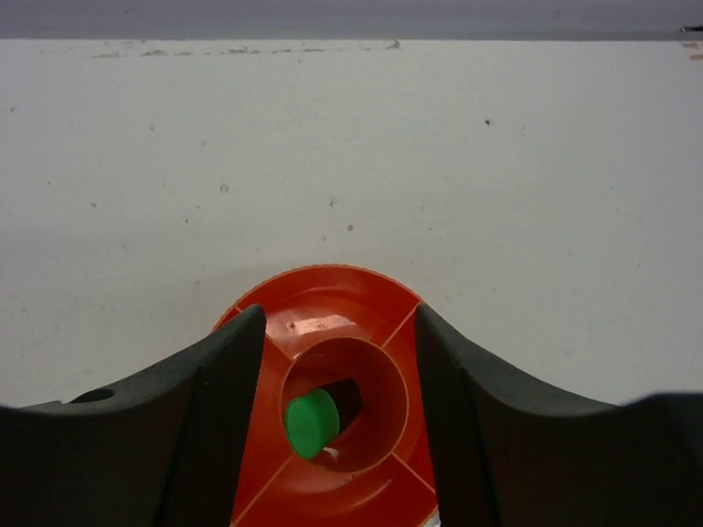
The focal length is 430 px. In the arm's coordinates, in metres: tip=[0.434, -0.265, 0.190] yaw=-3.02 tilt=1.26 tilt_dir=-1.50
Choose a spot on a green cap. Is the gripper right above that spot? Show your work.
Green cap: at (311, 414)
Spot straight below the gripper: (316, 372)
Error right in the image ≈ -0.004 m
Error up in the image ≈ -0.022 m
Image right, in the arm's axes = (cos(yaw), sin(yaw)) = (cos(-3.02), sin(-3.02)) = (-0.993, -0.121)
Image up, in the arm's axes = (-sin(yaw), cos(yaw)) = (0.121, -0.993)
Move = error right · image right + error up · image up = -0.004 · (-0.993, -0.121) + (-0.022) · (0.121, -0.993) = (0.001, 0.022) m
Goal = tip + move = (0.434, -0.265) + (0.001, 0.022) = (0.435, -0.243) m
Length of the move = √(0.001² + 0.022²) = 0.022 m
Lined up (within 0.02 m)? 0.022 ≥ 0.02, so no
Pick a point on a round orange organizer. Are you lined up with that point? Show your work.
Round orange organizer: at (341, 318)
Spot straight below the gripper: (316, 372)
Error right in the image ≈ 0.014 m
Error up in the image ≈ 0.034 m
Image right, in the arm's axes = (cos(yaw), sin(yaw)) = (cos(-3.02), sin(-3.02)) = (-0.993, -0.121)
Image up, in the arm's axes = (-sin(yaw), cos(yaw)) = (0.121, -0.993)
Move = error right · image right + error up · image up = 0.014 · (-0.993, -0.121) + 0.034 · (0.121, -0.993) = (-0.010, -0.035) m
Goal = tip + move = (0.434, -0.265) + (-0.010, -0.035) = (0.424, -0.300) m
Length of the move = √((-0.010)² + (-0.035)²) = 0.036 m
Lined up (within 0.02 m)? 0.036 ≥ 0.02, so no
